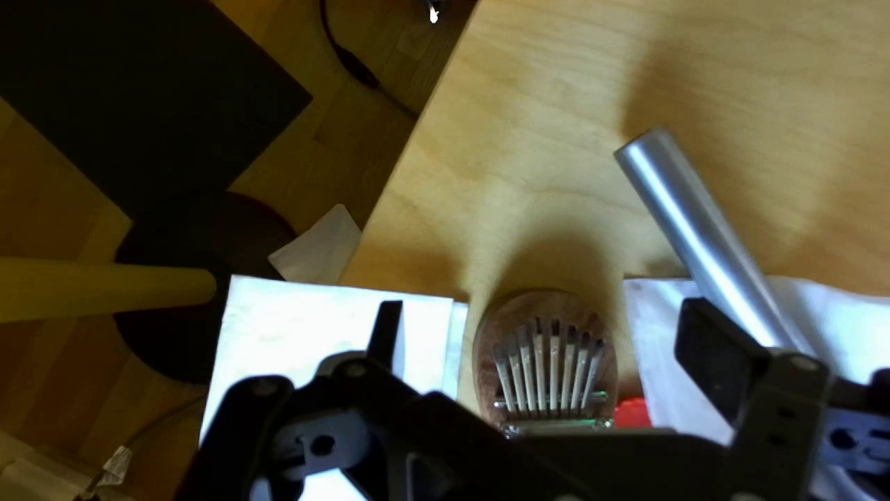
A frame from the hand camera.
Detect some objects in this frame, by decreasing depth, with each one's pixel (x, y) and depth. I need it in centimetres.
- black cable: [352, 64], 97.1 cm
- black flat panel: [151, 100], 96.2 cm
- black round base: [225, 234], 92.3 cm
- yellow pole: [30, 289], 50.1 cm
- red object: [632, 412], 19.1 cm
- white paper sheet: [269, 327], 19.1 cm
- silver metal tube: [722, 269], 18.3 cm
- silver metal tube: [593, 397], 18.0 cm
- white paper sheet: [848, 332], 17.9 cm

